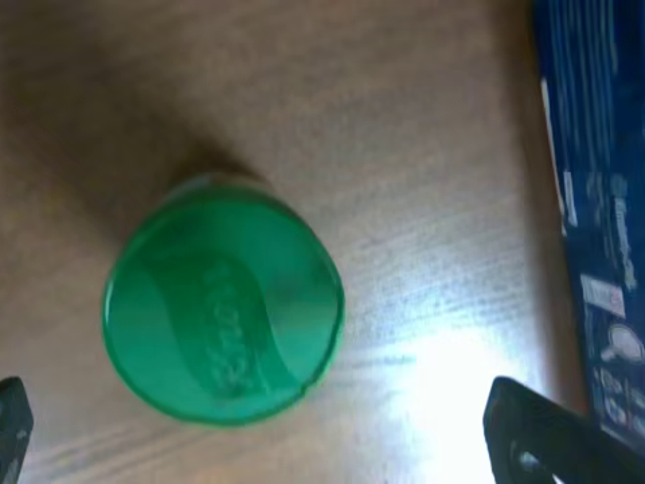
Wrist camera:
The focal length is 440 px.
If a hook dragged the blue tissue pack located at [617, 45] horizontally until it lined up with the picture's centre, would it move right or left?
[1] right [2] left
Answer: [2] left
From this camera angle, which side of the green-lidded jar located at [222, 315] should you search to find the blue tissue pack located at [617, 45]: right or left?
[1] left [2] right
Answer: [2] right
